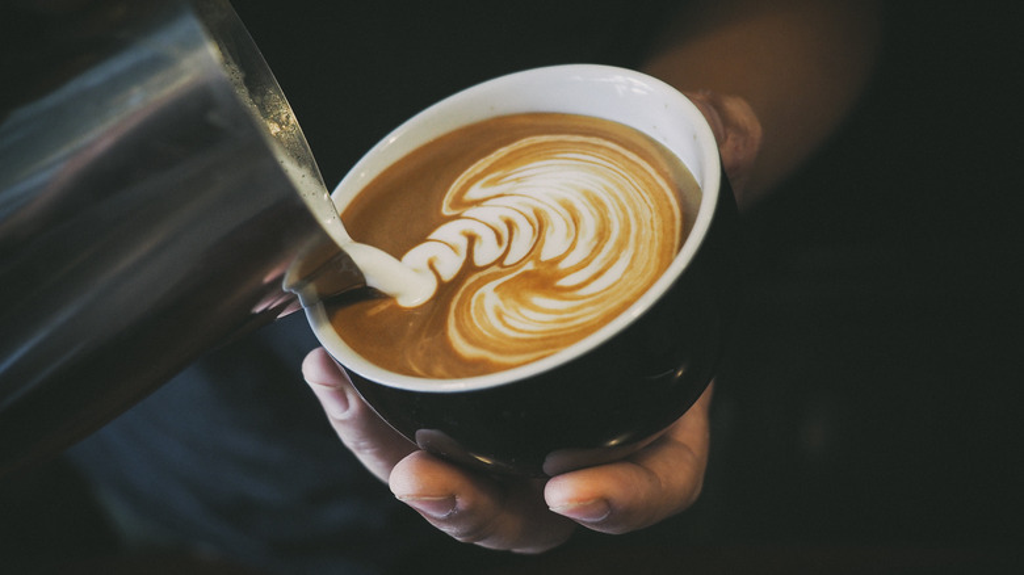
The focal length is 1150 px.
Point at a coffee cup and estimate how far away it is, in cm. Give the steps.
Location: (605, 360)
Edge pixels: (503, 470), (653, 80)
Apparent span = √((653 - 503)² + (470 - 80)²) = 418 px
True span ≈ 9.8 cm
Distance = focal length × true span / apparent span = 1150 × 9.8 / 418 = 27.0 cm
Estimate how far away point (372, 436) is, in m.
0.354
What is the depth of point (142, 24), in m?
0.242
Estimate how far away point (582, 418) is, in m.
0.263
